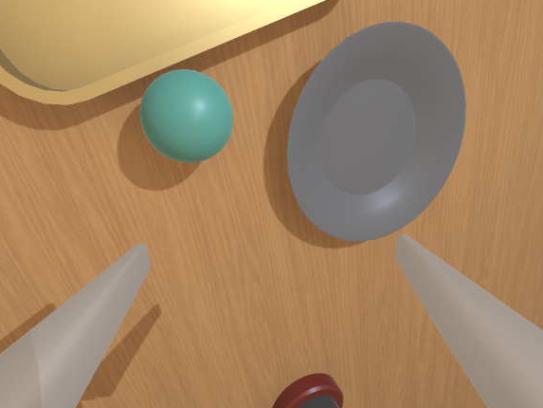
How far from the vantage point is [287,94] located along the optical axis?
0.801ft

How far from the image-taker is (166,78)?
175mm

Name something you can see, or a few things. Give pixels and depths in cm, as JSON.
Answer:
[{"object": "plate", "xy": [376, 131], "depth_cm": 28.1}, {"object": "ball", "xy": [186, 116], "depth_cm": 17.0}]

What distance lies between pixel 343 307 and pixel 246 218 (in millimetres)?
170

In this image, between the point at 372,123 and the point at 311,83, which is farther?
the point at 372,123

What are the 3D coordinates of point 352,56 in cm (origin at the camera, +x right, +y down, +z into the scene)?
(6.2, -11.3, 23.5)

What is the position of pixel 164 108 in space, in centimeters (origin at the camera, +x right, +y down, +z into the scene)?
(-5.8, -5.2, 17.0)

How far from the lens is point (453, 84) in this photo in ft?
0.896

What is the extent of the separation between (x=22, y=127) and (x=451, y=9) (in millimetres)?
345

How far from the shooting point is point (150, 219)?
0.240m

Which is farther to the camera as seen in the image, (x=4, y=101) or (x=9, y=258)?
(x=9, y=258)

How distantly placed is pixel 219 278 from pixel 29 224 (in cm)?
14.5

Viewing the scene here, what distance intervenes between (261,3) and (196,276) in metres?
0.217

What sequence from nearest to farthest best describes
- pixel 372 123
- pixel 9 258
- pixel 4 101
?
1. pixel 4 101
2. pixel 9 258
3. pixel 372 123

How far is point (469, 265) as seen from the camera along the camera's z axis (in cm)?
41.4

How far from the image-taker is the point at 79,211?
0.220 metres

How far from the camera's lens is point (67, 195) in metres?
0.214

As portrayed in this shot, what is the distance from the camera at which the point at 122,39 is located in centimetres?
19.2
